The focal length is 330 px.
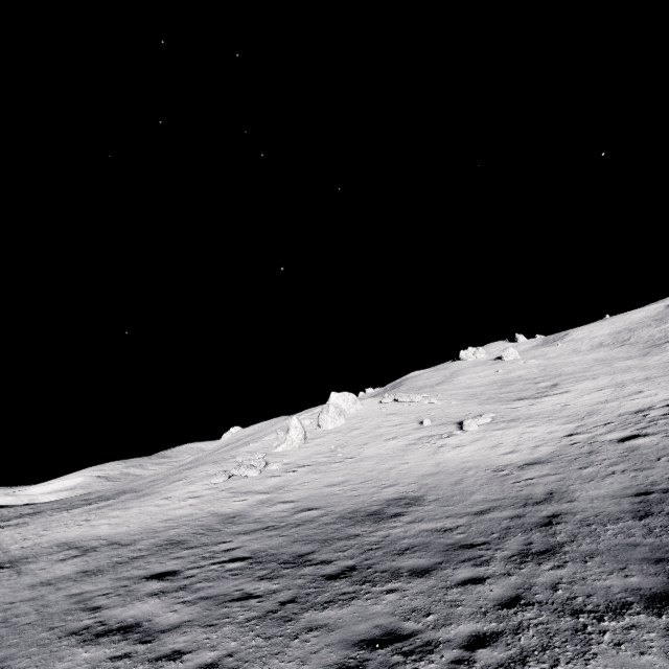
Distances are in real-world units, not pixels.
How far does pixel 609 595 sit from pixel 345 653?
446cm

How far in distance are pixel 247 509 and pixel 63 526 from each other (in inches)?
427

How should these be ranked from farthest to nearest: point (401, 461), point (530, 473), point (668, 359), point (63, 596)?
1. point (668, 359)
2. point (401, 461)
3. point (530, 473)
4. point (63, 596)

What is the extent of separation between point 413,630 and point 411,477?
11766mm

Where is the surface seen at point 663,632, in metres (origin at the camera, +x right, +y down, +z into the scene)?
(4.45, 4.04, 4.52)

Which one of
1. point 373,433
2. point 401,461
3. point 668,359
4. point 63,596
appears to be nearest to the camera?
point 63,596

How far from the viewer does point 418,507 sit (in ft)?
42.1

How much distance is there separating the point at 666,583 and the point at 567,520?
361cm

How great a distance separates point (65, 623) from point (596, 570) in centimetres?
1182

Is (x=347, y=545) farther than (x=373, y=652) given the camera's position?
Yes

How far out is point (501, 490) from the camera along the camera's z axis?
1268cm

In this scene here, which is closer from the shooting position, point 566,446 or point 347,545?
point 347,545

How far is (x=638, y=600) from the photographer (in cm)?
528

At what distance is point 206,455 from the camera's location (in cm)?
7369

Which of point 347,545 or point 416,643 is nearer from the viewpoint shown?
point 416,643

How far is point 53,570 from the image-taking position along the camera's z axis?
12.2 meters

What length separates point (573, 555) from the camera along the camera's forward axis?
712 centimetres

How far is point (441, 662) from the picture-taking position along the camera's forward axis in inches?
188

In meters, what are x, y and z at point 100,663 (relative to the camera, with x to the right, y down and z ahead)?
(-4.31, 6.06, 6.17)

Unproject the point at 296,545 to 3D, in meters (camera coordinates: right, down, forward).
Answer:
(-1.26, 6.94, 11.02)

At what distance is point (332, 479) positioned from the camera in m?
19.1

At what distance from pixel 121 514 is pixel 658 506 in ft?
75.4

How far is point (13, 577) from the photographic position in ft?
39.5
